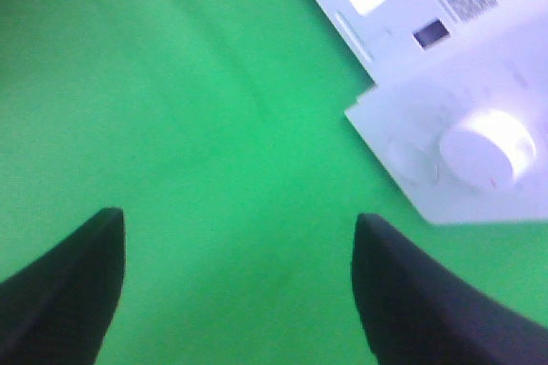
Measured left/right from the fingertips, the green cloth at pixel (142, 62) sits 5.8 cm to the left.
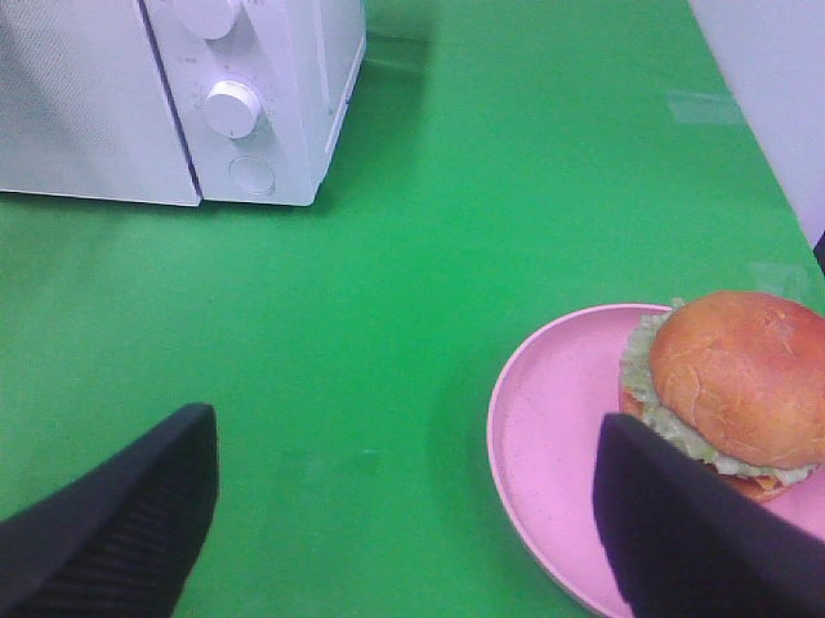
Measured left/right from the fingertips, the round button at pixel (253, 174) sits 11.6 cm to the left.
